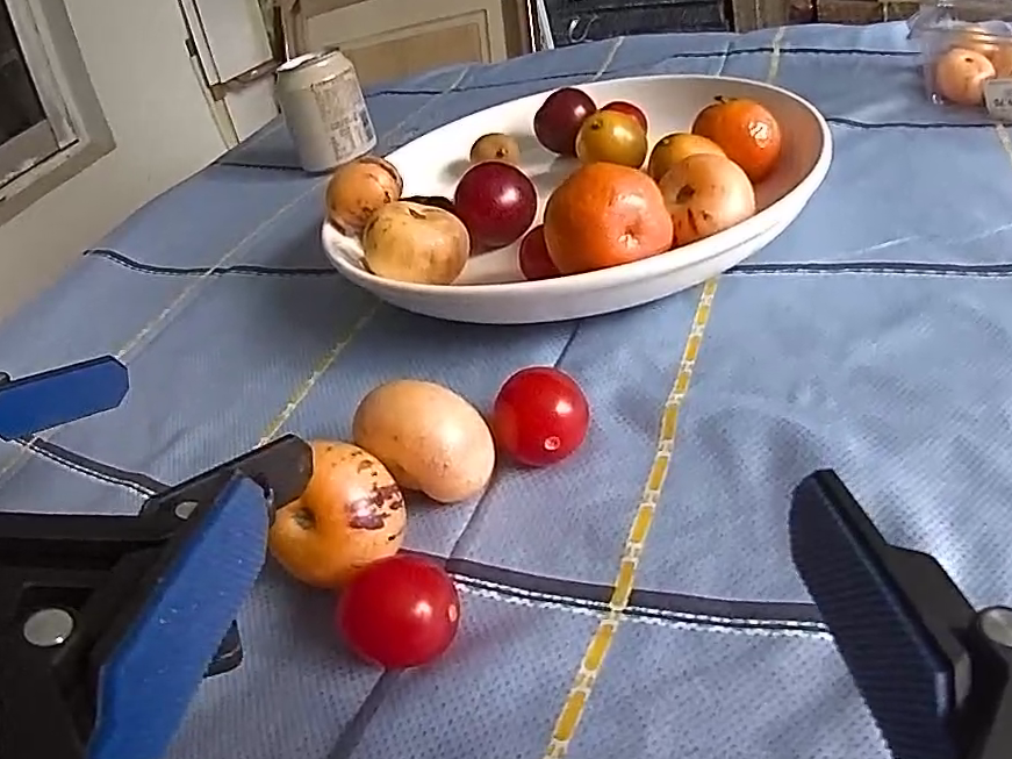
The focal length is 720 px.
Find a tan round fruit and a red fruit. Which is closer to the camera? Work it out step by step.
Tan round fruit: pixel (417, 244), depth ≈ 30.2 cm
Red fruit: pixel (494, 198), depth ≈ 33.4 cm
Depths: 30.2 < 33.4
Closer: tan round fruit
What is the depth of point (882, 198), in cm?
32.1
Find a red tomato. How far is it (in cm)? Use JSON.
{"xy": [397, 611], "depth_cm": 16.5}
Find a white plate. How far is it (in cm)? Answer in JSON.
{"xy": [494, 296], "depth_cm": 25.9}
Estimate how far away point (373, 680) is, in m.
0.171
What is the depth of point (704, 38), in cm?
62.0
